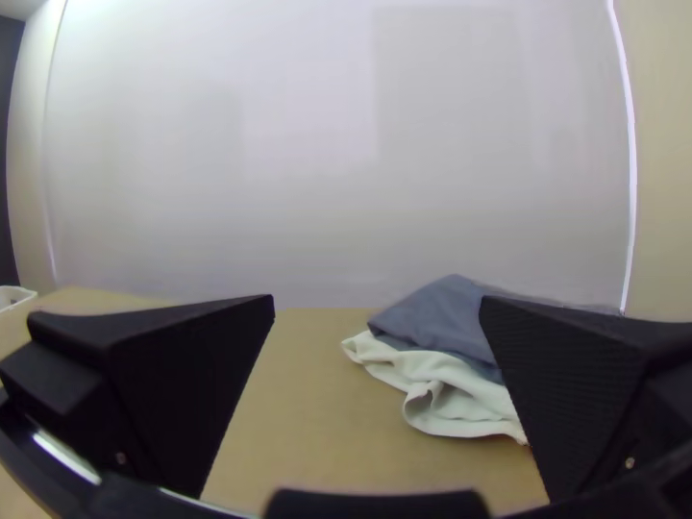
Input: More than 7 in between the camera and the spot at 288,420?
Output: yep
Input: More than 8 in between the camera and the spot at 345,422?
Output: yep
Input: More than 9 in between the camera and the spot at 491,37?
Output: yep
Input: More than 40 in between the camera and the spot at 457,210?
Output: nope
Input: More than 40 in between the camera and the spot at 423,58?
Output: nope
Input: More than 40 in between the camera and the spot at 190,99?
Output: nope
